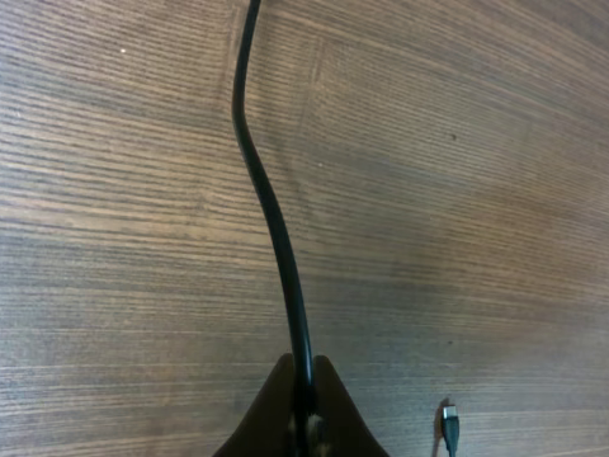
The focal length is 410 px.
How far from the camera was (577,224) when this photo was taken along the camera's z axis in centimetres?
26.1

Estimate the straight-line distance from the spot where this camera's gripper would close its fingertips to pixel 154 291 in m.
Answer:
0.096

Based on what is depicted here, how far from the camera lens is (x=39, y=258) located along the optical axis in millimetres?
150

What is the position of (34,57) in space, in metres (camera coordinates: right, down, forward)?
(-0.091, -0.058, 0.139)

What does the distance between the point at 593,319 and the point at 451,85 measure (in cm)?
20.7

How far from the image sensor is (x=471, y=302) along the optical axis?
0.780 ft

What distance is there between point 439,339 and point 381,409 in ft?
0.168

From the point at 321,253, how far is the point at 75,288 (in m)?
0.103

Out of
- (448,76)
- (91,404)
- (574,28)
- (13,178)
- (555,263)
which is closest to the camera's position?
(13,178)

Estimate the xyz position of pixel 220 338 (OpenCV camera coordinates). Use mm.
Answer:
(-37, 49, 183)

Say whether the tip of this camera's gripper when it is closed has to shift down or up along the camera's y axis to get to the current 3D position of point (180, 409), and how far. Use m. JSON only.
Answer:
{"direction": "down", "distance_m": 0.046}

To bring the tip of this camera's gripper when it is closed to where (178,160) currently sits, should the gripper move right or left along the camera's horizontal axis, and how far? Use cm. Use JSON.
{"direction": "left", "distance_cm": 5.0}

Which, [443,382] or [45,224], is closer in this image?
[45,224]

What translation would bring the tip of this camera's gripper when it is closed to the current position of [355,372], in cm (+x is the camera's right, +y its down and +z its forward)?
(2.7, 4.2, 12.0)

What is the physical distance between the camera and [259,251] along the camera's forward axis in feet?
0.599

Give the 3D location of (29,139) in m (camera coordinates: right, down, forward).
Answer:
(-0.095, -0.031, 0.142)

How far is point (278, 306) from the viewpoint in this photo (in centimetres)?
19.1

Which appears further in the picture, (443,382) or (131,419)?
(443,382)

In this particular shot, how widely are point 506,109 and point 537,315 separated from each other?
0.441ft

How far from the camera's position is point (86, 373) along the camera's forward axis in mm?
164

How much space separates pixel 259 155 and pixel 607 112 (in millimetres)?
226

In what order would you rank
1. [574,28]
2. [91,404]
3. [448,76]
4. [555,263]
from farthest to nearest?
[555,263] → [574,28] → [448,76] → [91,404]

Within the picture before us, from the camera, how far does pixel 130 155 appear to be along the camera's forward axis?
6.12 inches

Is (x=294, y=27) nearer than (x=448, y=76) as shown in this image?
Yes

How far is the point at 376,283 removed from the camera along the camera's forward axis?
0.209 metres

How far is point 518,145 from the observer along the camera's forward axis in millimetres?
229

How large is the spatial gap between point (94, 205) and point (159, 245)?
28 mm
